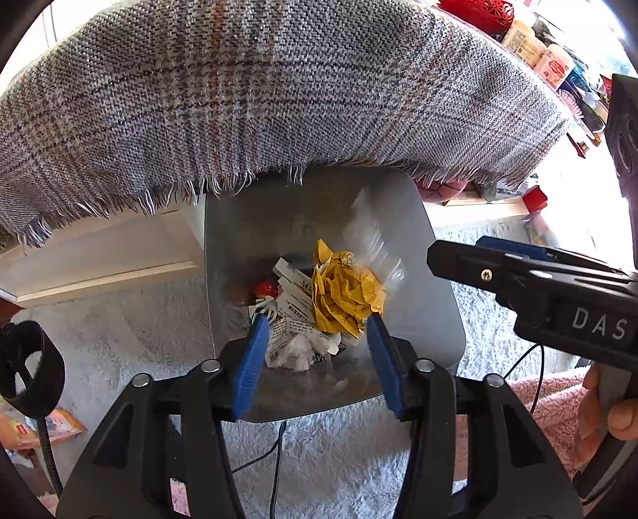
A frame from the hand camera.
Question: Check the photo: how much farther is the crumpled yellow wrapper at (x=347, y=298) than pixel (x=275, y=68)? No need to be exact.
Answer: 181 mm.

Question: what depth is the fringed grey plaid cloth at (x=278, y=100) at
No need to be exact.
Answer: 116 mm.

Question: depth from camera for the grey bin at (x=438, y=288)
No need to be exact.
Answer: 188 mm.

